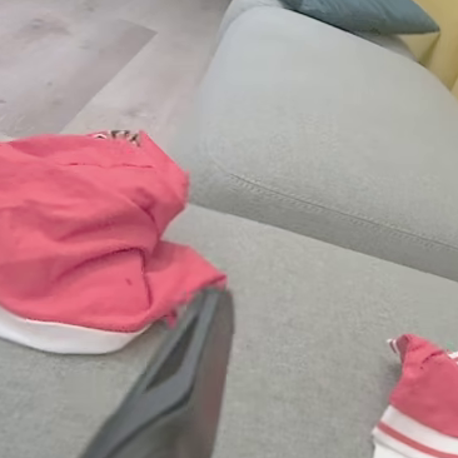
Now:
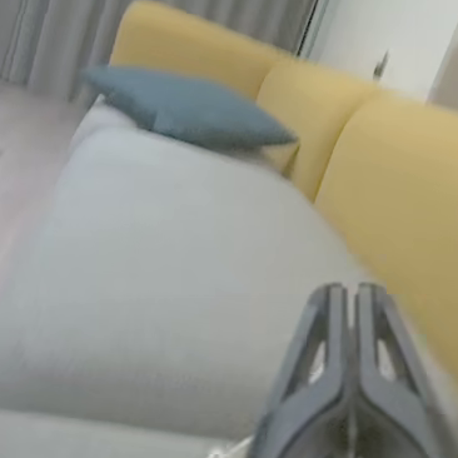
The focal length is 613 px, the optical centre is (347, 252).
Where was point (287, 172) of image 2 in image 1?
[425, 60]
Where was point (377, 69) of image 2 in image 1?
out of view
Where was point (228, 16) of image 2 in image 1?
out of view
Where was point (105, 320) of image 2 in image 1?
[280, 157]
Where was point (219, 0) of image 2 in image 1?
out of view
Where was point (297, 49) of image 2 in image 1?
out of view
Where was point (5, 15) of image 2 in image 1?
out of view
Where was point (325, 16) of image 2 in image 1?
out of view
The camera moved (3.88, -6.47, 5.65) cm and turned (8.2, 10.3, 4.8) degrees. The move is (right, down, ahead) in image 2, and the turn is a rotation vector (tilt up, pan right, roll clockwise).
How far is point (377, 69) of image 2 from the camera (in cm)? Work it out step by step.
Match in image 1: out of view, so can't triangulate
Depth ≈ 238.3 cm
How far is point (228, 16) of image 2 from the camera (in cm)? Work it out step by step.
Match in image 1: out of view, so can't triangulate
Depth ≈ 346.8 cm
